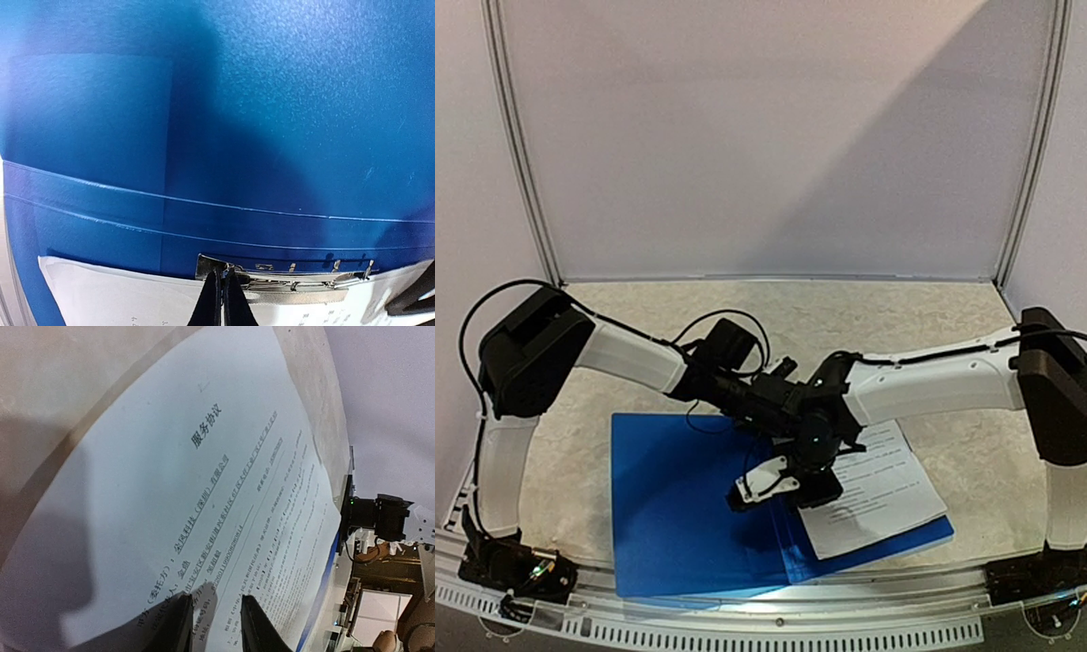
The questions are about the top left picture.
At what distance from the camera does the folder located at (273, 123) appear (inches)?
Approximately 3.3in.
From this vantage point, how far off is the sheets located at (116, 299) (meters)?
Approximately 0.106m.
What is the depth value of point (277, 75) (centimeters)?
Approximately 7.9cm.
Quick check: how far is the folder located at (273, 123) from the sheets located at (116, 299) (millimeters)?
Approximately 122mm.
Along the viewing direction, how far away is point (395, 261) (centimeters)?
Approximately 10.3cm.
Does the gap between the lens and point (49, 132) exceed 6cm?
Yes.
